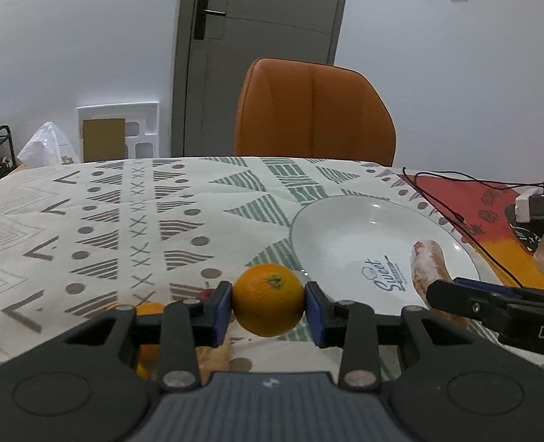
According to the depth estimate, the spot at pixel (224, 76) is 151 cm from the camera.
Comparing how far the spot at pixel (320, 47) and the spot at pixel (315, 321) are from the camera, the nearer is the spot at pixel (315, 321).
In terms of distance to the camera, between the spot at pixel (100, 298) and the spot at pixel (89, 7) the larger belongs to the spot at pixel (89, 7).
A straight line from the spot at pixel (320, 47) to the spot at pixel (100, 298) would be 174 cm long.
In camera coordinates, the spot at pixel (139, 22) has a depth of 121 cm.
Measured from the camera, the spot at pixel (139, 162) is 45 cm away.
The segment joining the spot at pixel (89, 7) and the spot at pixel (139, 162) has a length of 135 cm.
